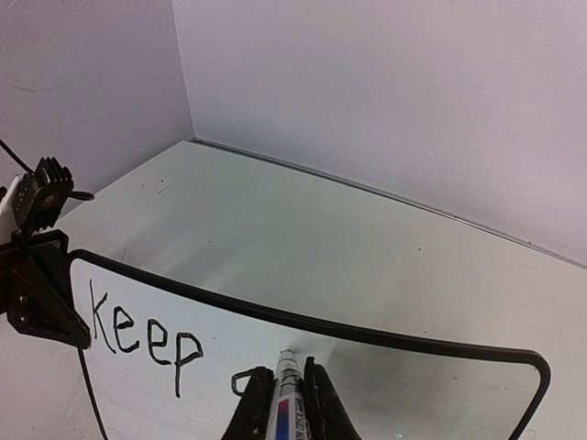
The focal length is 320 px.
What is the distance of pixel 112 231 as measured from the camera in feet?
1.698

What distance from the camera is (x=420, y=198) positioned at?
552 mm

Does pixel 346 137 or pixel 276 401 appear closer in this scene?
pixel 276 401

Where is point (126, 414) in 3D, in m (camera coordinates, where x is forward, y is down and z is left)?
(0.194, 0.151, 0.126)

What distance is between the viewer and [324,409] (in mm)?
70

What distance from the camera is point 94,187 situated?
63.1 centimetres

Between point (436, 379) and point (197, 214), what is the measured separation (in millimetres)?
485

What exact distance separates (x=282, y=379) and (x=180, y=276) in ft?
1.236

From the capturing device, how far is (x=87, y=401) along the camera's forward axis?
277mm

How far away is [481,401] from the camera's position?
116 mm

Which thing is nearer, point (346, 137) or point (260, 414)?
point (260, 414)

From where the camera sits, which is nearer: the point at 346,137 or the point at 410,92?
the point at 410,92

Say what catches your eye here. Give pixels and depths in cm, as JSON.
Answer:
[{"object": "whiteboard", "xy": [413, 385], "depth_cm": 12.5}, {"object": "lettering", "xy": [151, 341], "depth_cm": 16.8}, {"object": "marker", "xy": [287, 394], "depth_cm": 7.8}]

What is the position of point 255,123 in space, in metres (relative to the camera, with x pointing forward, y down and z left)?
(0.689, -0.222, 0.071)

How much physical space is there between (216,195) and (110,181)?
29.9 cm

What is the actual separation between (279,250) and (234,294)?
9.8 cm

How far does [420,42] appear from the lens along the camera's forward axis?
0.398 meters

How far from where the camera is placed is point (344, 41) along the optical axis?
466 mm
